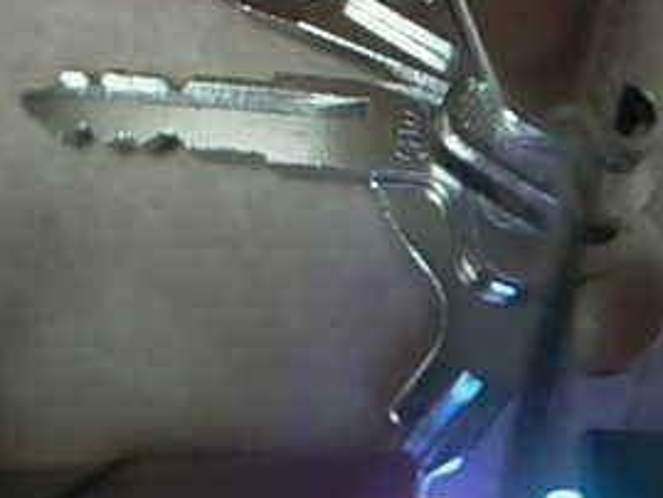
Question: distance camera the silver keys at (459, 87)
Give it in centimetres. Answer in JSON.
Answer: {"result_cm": 7.1}

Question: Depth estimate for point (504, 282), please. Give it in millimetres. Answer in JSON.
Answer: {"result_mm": 71}

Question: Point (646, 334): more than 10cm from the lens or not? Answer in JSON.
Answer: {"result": false}

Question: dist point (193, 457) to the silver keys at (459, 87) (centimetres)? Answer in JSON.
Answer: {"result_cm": 4.0}

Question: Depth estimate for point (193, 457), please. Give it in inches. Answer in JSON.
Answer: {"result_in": 2.9}

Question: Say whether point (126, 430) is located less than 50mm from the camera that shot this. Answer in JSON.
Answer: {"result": false}

